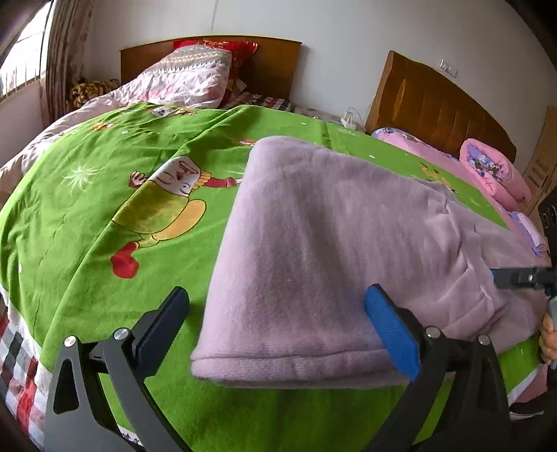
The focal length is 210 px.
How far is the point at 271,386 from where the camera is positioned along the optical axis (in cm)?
7.2

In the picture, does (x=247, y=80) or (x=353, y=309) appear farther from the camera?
(x=247, y=80)

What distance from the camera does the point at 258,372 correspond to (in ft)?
0.228

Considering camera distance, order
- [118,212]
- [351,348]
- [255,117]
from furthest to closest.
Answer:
[255,117] > [118,212] > [351,348]

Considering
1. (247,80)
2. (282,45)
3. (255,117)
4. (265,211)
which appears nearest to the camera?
(265,211)

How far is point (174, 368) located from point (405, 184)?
0.798 ft

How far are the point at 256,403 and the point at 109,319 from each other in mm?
98

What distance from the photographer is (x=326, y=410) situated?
8.4 centimetres

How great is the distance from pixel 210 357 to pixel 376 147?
478 millimetres

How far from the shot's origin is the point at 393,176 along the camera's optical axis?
0.638 feet

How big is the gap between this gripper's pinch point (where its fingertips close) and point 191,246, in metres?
0.066

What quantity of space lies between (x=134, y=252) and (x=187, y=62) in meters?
1.271

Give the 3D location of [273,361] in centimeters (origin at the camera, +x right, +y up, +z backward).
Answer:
(-0.2, -5.1, -7.3)

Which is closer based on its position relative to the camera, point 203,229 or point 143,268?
point 143,268

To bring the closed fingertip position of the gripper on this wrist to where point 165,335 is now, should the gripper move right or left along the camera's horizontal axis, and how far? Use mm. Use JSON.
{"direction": "left", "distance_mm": 49}

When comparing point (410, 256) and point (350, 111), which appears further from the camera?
point (350, 111)

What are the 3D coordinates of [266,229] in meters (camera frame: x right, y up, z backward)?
(-0.006, 0.000, -0.114)

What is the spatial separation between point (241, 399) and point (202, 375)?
0.031 metres

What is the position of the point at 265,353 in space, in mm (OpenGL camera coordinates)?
(-5, -49, -75)

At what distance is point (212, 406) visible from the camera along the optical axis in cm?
7.7

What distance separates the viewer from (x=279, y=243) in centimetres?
11.1

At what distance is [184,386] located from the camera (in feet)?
0.266

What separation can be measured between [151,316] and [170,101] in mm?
961

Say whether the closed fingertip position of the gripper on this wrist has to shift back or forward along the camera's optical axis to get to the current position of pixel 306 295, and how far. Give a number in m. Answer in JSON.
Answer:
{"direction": "back", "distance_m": 0.033}

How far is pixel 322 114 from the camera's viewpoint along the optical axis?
1309 mm

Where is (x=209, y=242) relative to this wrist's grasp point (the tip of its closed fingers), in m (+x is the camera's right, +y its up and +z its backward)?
(-0.049, 0.025, -0.019)

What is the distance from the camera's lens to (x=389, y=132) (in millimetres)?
1112
